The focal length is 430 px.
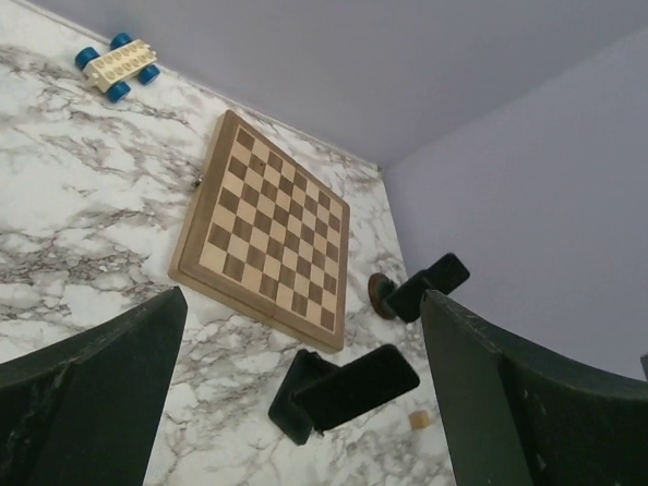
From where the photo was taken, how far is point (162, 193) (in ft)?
1.726

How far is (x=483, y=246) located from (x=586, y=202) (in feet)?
0.648

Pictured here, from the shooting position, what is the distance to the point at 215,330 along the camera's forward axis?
51.4 cm

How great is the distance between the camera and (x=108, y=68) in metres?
0.498

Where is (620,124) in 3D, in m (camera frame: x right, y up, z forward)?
(0.515, 0.206, 0.741)

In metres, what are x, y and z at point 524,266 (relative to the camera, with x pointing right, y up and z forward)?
(0.381, -0.045, 0.814)

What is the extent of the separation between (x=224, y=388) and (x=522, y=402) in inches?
18.44

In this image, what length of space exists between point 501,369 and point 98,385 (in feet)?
0.278

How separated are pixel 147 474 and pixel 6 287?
0.215 m

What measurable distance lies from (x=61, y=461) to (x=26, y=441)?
0.012 meters

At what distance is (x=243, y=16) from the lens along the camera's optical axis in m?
0.565

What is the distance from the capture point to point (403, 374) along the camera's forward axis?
0.495 m

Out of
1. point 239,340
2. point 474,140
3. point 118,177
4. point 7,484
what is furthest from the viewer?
point 474,140

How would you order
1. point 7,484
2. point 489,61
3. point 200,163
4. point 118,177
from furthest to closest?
point 489,61, point 200,163, point 118,177, point 7,484

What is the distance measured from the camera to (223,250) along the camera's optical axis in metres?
0.535

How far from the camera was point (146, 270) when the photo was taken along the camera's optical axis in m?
0.474

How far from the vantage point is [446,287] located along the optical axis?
0.753 m

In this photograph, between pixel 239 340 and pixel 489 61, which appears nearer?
pixel 239 340

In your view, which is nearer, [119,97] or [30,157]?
[30,157]

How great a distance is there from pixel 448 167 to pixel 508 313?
13.18 inches

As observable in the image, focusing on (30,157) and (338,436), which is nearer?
(30,157)

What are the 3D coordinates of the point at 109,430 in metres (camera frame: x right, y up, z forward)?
(-0.049, -0.043, 0.096)

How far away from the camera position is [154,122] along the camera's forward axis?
55.7 centimetres
